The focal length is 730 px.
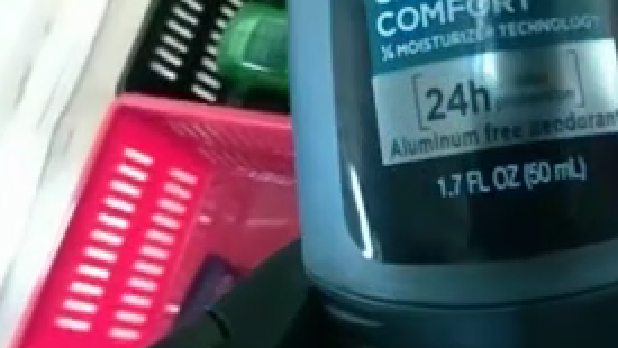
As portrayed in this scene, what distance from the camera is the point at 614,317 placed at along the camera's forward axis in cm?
6.5

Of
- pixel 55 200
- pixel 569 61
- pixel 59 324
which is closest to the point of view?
pixel 569 61

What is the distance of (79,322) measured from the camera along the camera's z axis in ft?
1.018

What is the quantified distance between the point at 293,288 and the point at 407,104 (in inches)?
1.01

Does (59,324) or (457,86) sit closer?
(457,86)

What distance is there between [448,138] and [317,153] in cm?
1.5

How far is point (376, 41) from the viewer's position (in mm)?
71

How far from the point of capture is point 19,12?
0.453m

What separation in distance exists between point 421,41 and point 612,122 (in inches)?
0.78

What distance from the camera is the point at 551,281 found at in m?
0.065

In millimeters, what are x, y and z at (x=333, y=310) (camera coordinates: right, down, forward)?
(3, 14, 78)

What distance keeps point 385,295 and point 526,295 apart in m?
0.014

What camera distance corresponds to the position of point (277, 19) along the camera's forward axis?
32.5cm

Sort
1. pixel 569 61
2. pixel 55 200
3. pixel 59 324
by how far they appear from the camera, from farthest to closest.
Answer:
1. pixel 55 200
2. pixel 59 324
3. pixel 569 61

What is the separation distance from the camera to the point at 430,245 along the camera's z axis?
2.71 inches

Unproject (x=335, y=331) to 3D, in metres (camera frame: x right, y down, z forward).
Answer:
(0.003, 0.016, 0.078)

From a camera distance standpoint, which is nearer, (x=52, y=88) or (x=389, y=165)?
(x=389, y=165)

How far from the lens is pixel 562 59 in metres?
0.065

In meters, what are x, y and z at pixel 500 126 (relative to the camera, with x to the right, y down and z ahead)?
(0.018, -0.004, 0.066)

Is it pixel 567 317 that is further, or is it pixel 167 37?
pixel 167 37

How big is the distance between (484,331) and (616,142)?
0.022m

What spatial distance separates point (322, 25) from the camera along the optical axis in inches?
2.95
